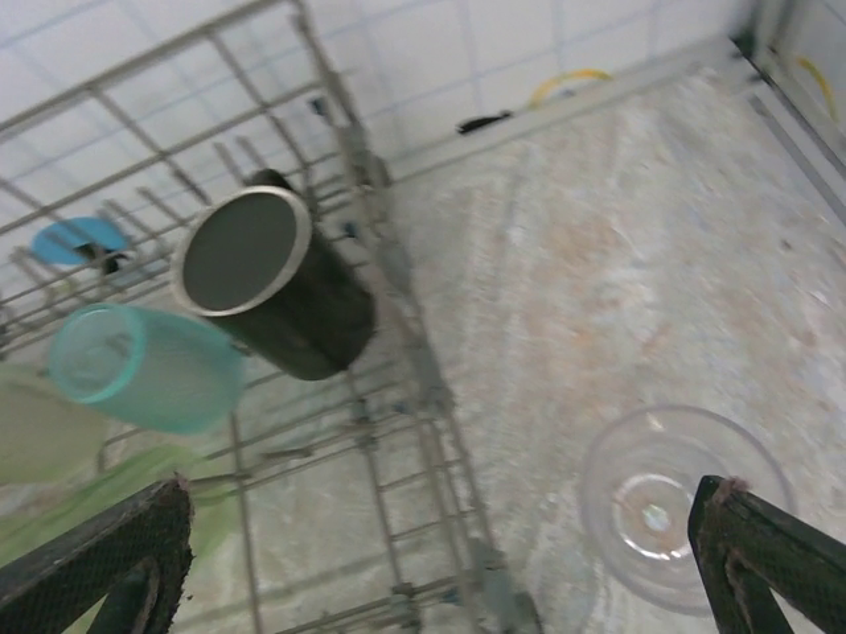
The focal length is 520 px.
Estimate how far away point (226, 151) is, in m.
0.429
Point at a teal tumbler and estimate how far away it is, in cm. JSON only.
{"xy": [160, 370], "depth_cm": 28.3}
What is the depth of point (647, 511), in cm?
29.4
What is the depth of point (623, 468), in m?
0.307
